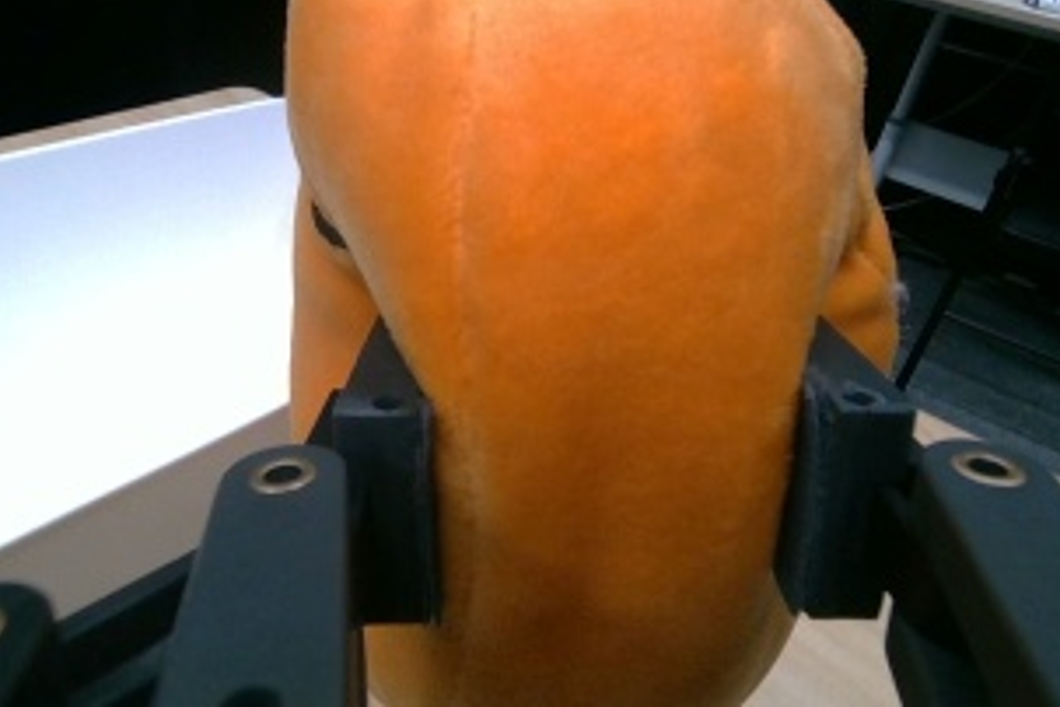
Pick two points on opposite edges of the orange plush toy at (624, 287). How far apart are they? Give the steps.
True span ≈ 7.7 cm
Opposite edges: (295, 287), (893, 287)
Span in the image = 893 - 295 = 598 px
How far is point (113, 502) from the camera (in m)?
0.172
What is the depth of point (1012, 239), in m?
1.306
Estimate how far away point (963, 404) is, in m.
1.506
